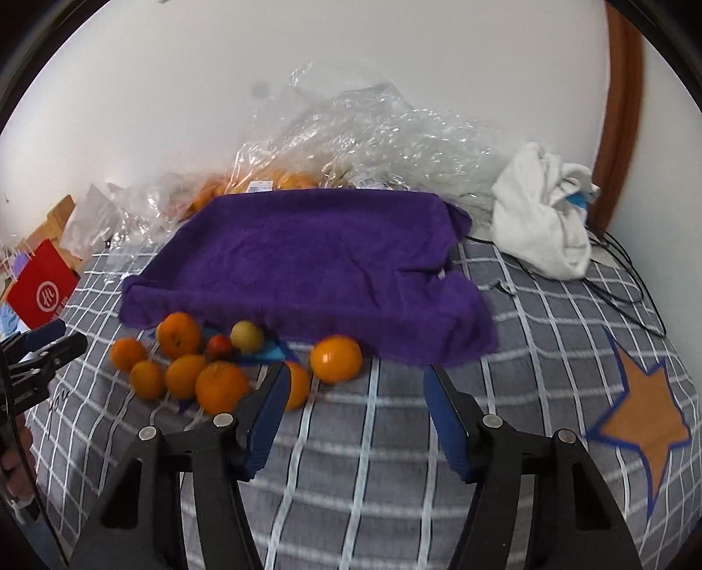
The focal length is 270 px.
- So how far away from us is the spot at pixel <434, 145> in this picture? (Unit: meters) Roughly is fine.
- 0.35 m
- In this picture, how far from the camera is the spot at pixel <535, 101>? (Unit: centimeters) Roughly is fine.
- 29 cm
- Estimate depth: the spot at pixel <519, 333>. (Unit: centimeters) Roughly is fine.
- 20 cm
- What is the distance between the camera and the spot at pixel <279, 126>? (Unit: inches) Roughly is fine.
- 15 in
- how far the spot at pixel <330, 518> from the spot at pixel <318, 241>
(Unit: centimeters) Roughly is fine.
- 27 cm
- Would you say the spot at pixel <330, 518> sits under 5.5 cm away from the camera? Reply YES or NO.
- NO
